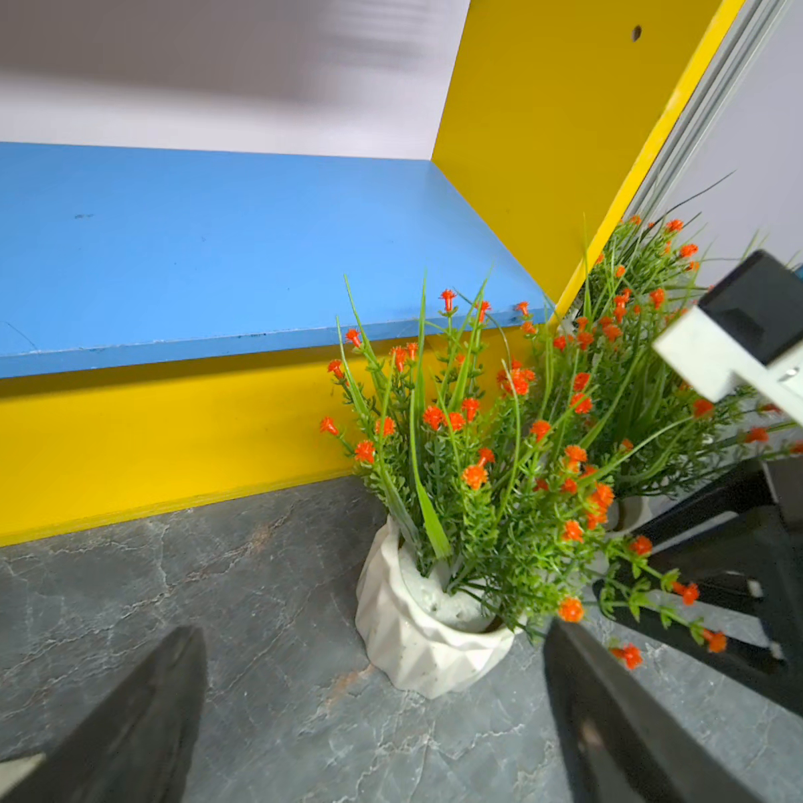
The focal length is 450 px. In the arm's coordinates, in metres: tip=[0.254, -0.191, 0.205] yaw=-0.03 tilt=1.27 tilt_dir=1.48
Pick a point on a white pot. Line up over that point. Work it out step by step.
White pot: at (435, 659)
Going straight down, the gripper lands at: (292, 784)
Offset right in the image ≈ 0.061 m
Offset up in the image ≈ 0.040 m
Image right, in the arm's axes = (cos(yaw), sin(yaw)) = (cos(-0.03), sin(-0.03)) = (1.000, -0.030)
Image up, in the arm's axes = (-sin(yaw), cos(yaw)) = (0.030, 1.000)
Move = offset right · image right + offset up · image up = 0.061 · (1.000, -0.030) + 0.040 · (0.030, 1.000) = (0.062, 0.038) m
Goal = tip + move = (0.254, -0.191) + (0.062, 0.038) = (0.316, -0.153) m
Length of the move = √(0.062² + 0.038²) = 0.073 m
Already lined up (within 0.02 m)? 0.073 ≥ 0.02, so no
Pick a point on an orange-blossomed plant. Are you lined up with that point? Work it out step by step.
Orange-blossomed plant: at (479, 472)
Going straight down, the gripper lands at: (292, 784)
Offset right in the image ≈ 0.047 m
Offset up in the image ≈ 0.065 m
Image right, in the arm's axes = (cos(yaw), sin(yaw)) = (cos(-0.03), sin(-0.03)) = (1.000, -0.030)
Image up, in the arm's axes = (-sin(yaw), cos(yaw)) = (0.030, 1.000)
Move = offset right · image right + offset up · image up = 0.047 · (1.000, -0.030) + 0.065 · (0.030, 1.000) = (0.049, 0.064) m
Goal = tip + move = (0.254, -0.191) + (0.049, 0.064) = (0.303, -0.127) m
Length of the move = √(0.049² + 0.064²) = 0.081 m
Lined up (within 0.02 m)? 0.081 ≥ 0.02, so no
